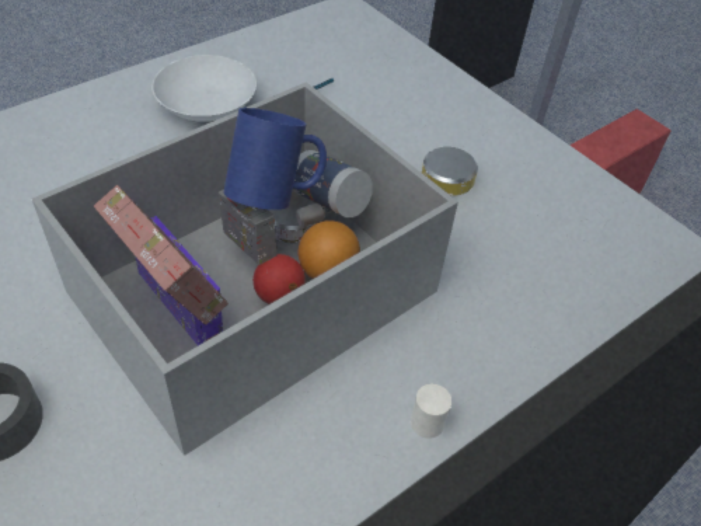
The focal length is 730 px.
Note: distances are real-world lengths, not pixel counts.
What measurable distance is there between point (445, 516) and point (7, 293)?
2.643ft

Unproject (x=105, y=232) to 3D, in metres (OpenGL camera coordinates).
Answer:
(-0.316, 0.040, -0.931)

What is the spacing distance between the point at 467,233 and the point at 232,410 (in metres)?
0.452

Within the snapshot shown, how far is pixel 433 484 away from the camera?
0.331 m

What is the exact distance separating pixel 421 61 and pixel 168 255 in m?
0.781

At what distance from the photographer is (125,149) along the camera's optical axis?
1.157 metres

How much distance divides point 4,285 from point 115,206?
256 millimetres

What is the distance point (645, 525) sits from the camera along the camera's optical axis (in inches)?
63.10

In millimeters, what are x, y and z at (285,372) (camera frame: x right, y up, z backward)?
(-77, -129, -852)

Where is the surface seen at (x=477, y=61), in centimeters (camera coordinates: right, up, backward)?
(43.5, 69.3, -250.3)

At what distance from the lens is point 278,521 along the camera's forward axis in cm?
77.4

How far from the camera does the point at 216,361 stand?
0.737 meters

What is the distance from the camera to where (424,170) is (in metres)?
1.127

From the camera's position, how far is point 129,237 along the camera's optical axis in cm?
79.6

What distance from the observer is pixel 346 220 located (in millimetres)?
1075

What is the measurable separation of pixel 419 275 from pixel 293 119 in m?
0.253

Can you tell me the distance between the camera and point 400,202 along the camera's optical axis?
955mm
